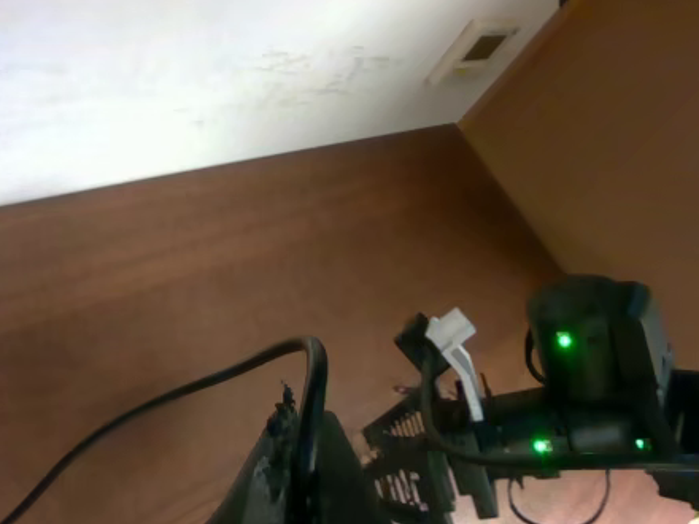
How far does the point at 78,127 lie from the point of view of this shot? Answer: 52.9 cm
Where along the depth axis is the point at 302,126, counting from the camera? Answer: 78.7 cm
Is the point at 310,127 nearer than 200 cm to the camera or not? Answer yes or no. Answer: yes
